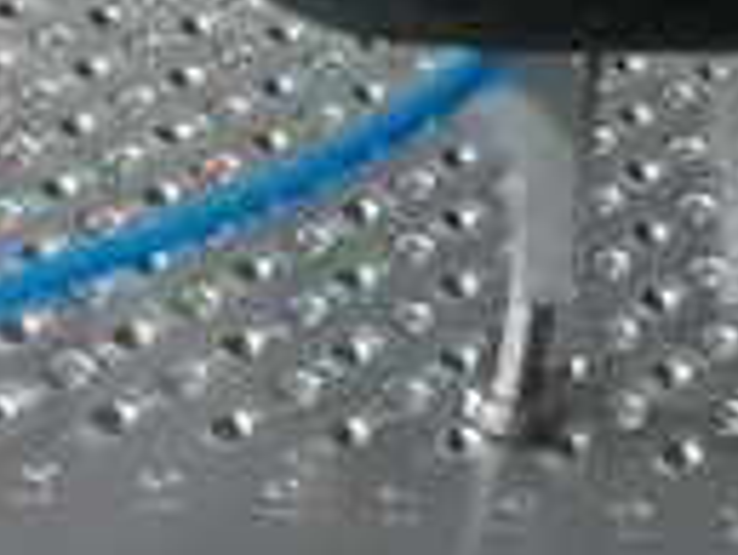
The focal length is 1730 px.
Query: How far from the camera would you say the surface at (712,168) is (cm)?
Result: 37.3
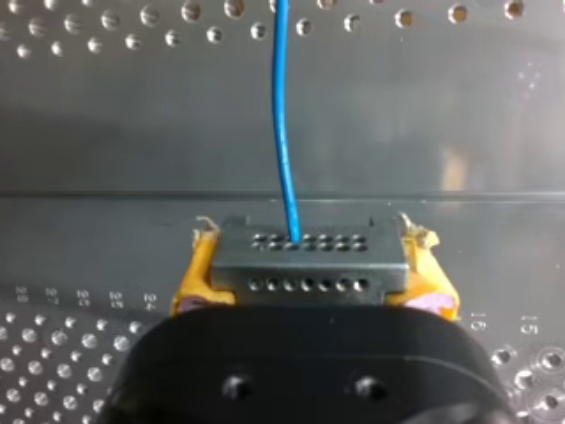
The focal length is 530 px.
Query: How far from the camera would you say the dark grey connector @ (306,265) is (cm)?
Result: 11.4
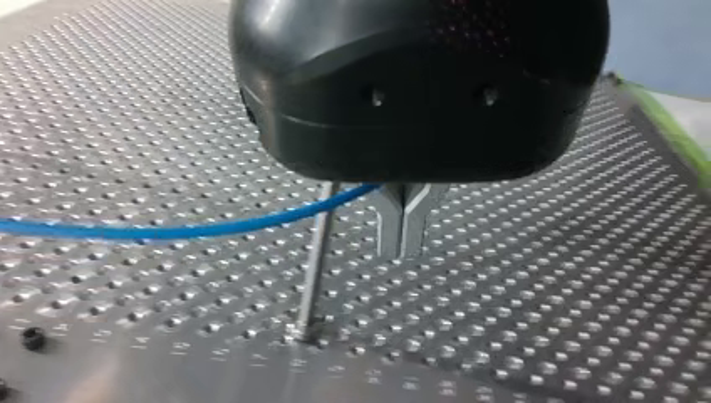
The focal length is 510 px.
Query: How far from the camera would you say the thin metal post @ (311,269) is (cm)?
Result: 25.7
